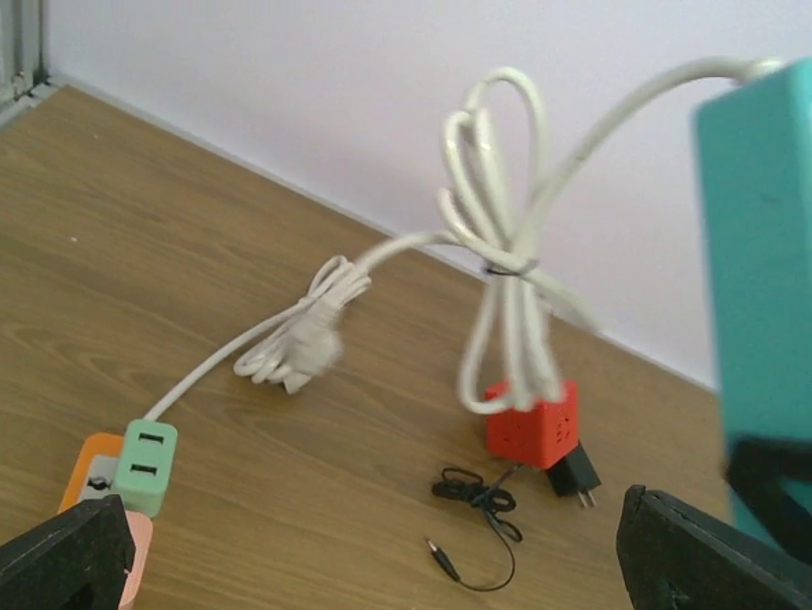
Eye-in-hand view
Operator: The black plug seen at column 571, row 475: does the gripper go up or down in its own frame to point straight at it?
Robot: down
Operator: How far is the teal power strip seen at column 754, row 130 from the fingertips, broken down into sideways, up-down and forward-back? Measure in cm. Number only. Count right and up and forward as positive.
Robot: (11.5, 5.9, 10.0)
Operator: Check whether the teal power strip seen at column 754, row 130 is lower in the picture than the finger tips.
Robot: no
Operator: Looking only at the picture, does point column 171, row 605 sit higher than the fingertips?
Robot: no
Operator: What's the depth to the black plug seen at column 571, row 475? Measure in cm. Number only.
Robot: 47.6
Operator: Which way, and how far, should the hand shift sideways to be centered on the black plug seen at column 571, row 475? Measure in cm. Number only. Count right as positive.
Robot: 17.8
